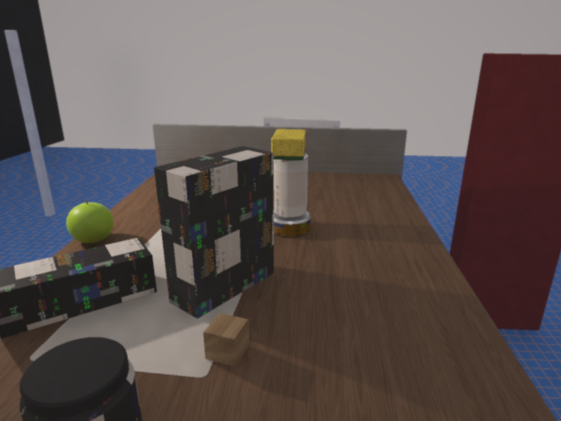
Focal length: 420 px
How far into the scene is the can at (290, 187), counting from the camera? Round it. 0.80 m.
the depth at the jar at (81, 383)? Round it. 0.34 m.
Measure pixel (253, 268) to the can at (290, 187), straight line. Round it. 0.21 m.
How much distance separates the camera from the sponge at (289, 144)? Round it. 0.75 m.
